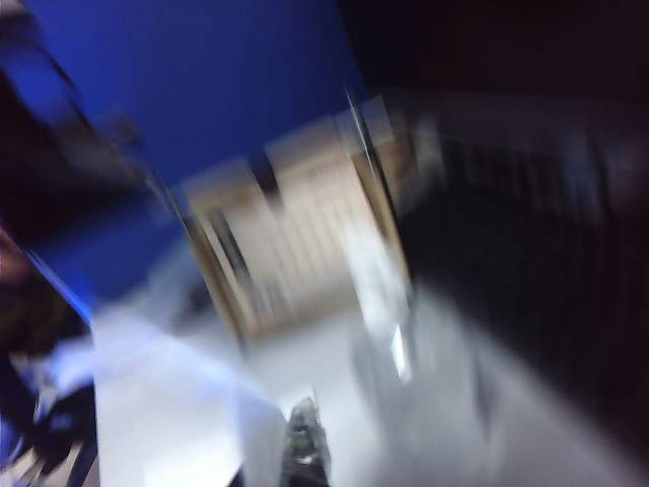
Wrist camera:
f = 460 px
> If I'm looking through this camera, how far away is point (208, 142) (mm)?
608
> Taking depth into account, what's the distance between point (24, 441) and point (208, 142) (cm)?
81.8
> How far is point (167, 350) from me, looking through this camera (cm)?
54.7
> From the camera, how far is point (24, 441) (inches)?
38.2
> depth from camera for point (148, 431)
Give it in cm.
45.7
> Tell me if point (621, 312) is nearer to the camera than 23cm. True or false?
false
